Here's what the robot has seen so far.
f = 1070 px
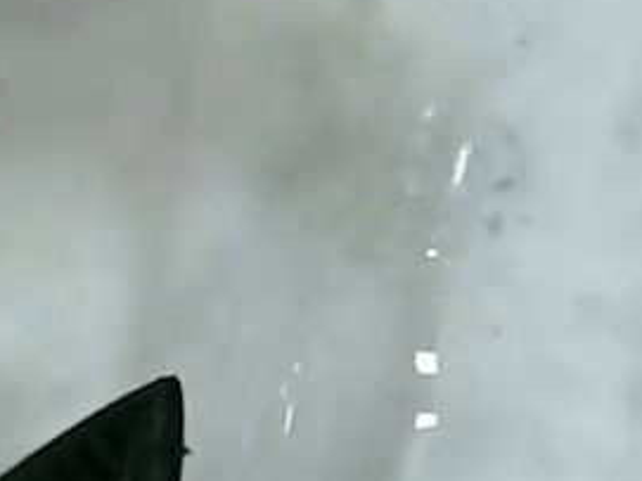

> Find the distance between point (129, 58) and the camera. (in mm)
171 mm
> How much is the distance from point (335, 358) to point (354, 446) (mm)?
17 mm
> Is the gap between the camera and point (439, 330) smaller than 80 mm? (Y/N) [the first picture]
N
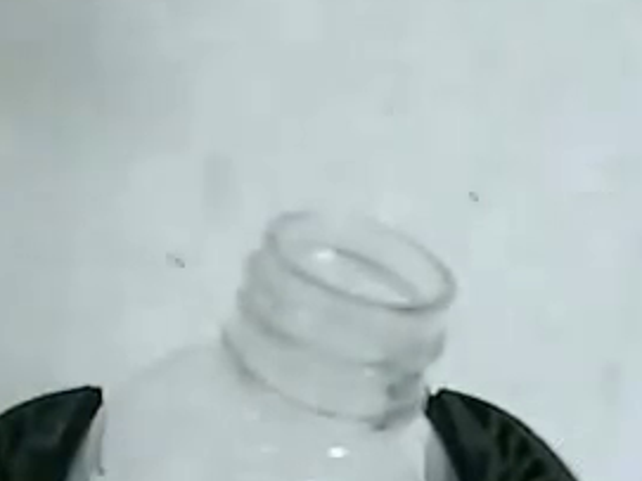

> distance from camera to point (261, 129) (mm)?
193 mm
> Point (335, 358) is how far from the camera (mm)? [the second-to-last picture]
185 mm
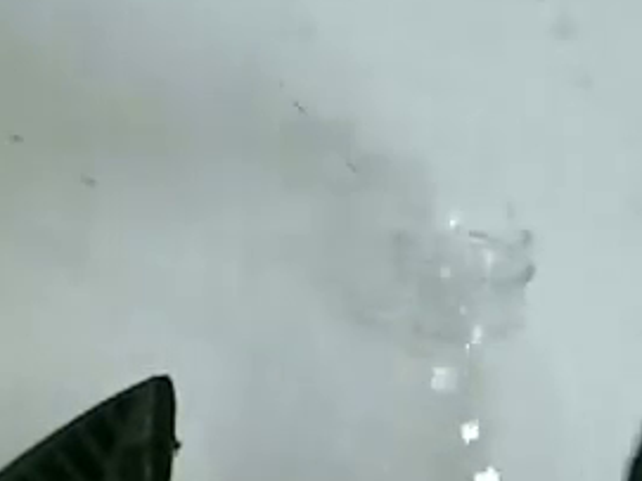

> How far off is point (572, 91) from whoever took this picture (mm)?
172 mm
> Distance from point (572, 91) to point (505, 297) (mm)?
35 mm
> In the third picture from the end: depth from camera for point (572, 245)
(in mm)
177 mm
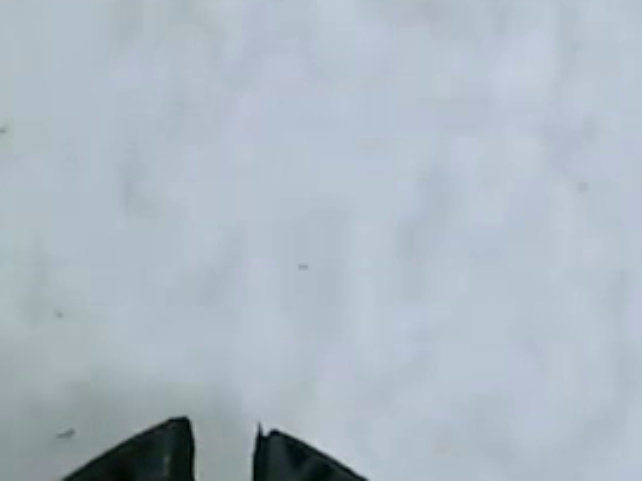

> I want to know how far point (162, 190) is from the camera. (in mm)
162 mm
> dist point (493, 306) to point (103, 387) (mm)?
59 mm
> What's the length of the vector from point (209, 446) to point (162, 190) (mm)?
39 mm
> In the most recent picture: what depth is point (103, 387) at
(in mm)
157 mm
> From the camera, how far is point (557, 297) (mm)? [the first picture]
179 mm
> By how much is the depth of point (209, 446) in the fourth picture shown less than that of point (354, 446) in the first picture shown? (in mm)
34 mm
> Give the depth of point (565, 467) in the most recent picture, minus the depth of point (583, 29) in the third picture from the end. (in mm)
-50 mm
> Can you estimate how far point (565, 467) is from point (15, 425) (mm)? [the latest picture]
80 mm
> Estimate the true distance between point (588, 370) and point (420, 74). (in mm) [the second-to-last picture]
58 mm
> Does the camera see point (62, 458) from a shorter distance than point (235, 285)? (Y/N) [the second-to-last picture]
Y
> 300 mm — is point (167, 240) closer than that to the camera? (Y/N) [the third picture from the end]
Y
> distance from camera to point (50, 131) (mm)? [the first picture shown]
174 mm
